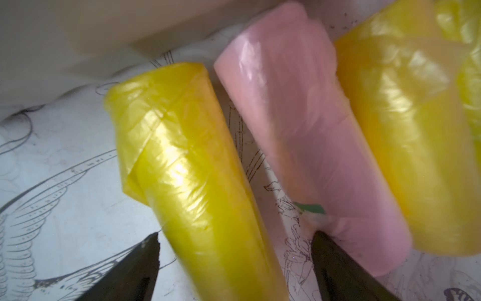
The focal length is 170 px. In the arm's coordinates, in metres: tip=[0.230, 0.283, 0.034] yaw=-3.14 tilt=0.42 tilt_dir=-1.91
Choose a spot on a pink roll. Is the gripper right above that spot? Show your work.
Pink roll: pixel (276, 66)
Spot straight below the gripper: (237, 244)
Gap right in the picture ≈ 0.012 m
Gap up in the picture ≈ 0.084 m
Picture right, in the arm's axes = (cos(yaw), sin(yaw)) = (cos(-3.14), sin(-3.14)) = (-1.000, -0.002)
Picture up, in the arm's axes = (-sin(yaw), cos(yaw)) = (0.002, -1.000)
Move = gap right × picture right + gap up × picture up = 0.012 × (-1.000, -0.002) + 0.084 × (0.002, -1.000) = (-0.012, -0.084) m
Target = tip + move = (0.230, 0.283) + (-0.012, -0.084) = (0.218, 0.199) m
Length of the move = √((-0.012)² + (-0.084)²) = 0.085 m
Lined up (within 0.02 m)? 0.085 ≥ 0.02, so no
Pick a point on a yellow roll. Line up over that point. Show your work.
Yellow roll: pixel (183, 172)
Spot straight below the gripper: (237, 244)
Gap right in the picture ≈ -0.026 m
Gap up in the picture ≈ 0.043 m
Picture right, in the arm's axes = (cos(yaw), sin(yaw)) = (cos(-3.14), sin(-3.14)) = (-1.000, -0.002)
Picture up, in the arm's axes = (-sin(yaw), cos(yaw)) = (0.002, -1.000)
Move = gap right × picture right + gap up × picture up = -0.026 × (-1.000, -0.002) + 0.043 × (0.002, -1.000) = (0.026, -0.043) m
Target = tip + move = (0.230, 0.283) + (0.026, -0.043) = (0.256, 0.240) m
Length of the move = √(0.026² + (-0.043)²) = 0.050 m
Lined up before moving (within 0.02 m)? 0.050 ≥ 0.02, so no
